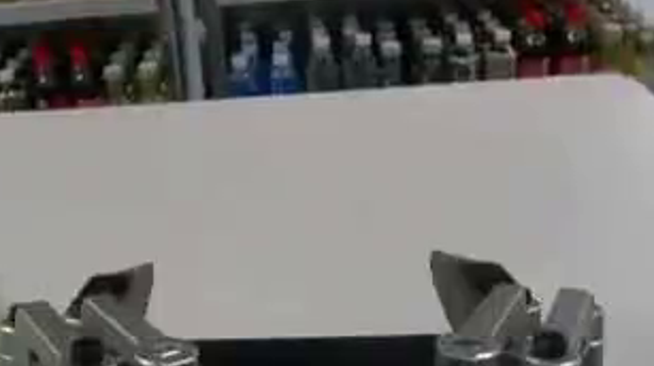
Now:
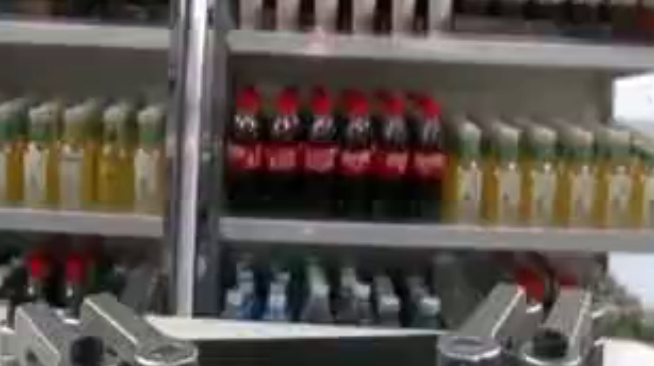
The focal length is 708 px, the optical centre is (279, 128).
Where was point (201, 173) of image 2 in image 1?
out of view
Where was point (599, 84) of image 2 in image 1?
out of view
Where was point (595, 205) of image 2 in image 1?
out of view
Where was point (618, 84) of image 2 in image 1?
out of view
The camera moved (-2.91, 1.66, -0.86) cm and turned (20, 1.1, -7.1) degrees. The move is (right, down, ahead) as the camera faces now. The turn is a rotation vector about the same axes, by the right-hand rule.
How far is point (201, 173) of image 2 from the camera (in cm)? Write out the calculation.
Match in image 1: out of view, so can't triangulate
Estimated depth ≈ 127.1 cm
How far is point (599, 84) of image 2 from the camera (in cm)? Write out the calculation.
Match in image 1: out of view, so can't triangulate
Estimated depth ≈ 169.3 cm
